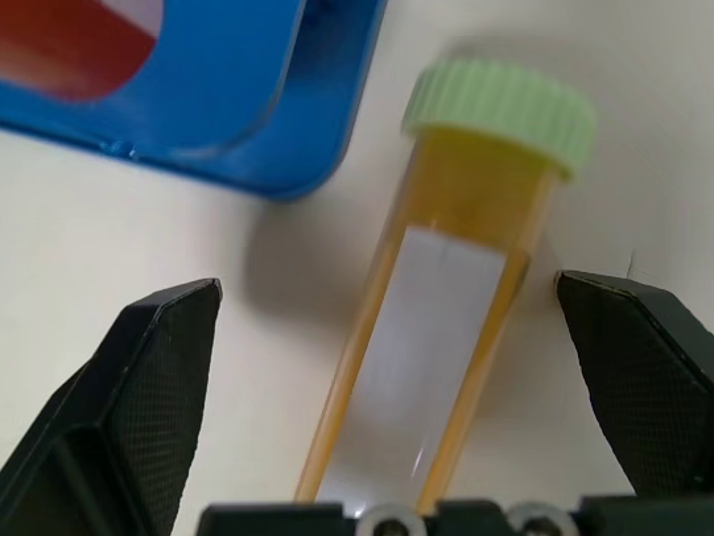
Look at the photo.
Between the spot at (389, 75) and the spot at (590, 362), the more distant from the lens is the spot at (389, 75).
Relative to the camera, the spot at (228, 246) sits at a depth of 12.2 cm.
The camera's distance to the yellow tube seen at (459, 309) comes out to 9.2 cm.
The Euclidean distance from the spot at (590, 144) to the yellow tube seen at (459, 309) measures 3.9 cm.
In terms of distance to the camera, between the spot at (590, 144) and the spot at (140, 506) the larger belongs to the spot at (590, 144).
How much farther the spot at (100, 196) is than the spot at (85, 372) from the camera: 6.2 cm.
